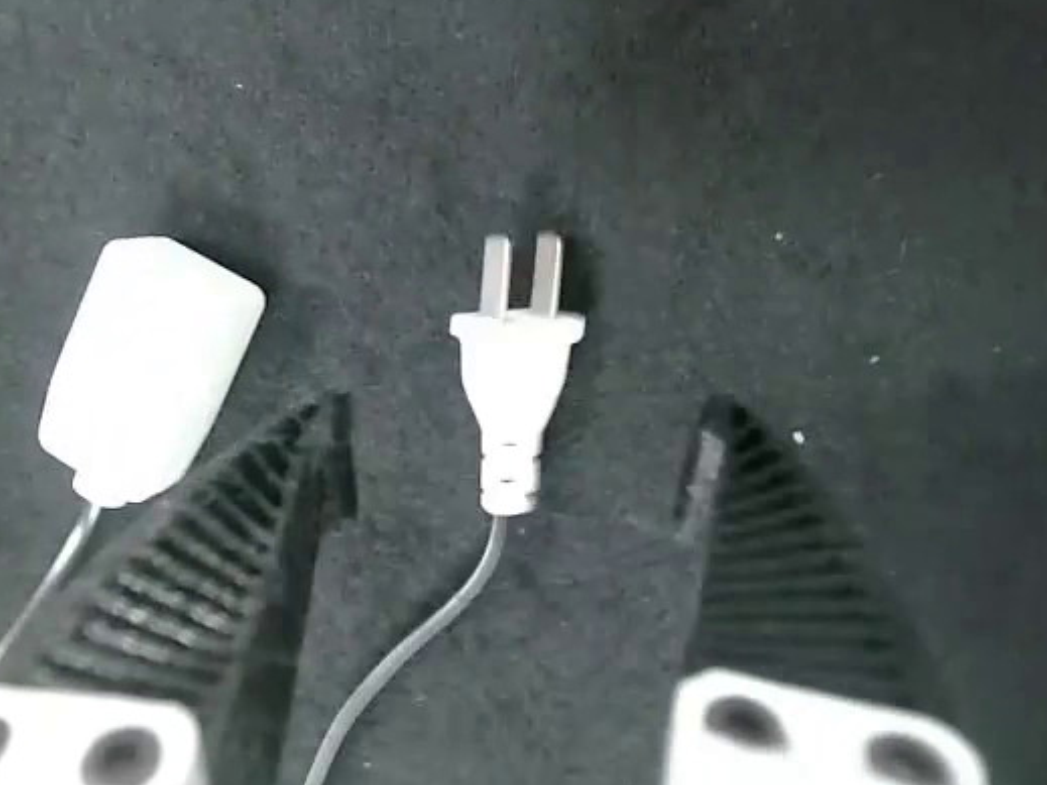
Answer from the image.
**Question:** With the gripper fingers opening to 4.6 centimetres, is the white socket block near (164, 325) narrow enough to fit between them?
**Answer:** Yes.

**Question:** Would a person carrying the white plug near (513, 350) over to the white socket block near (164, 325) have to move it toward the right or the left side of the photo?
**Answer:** Left.

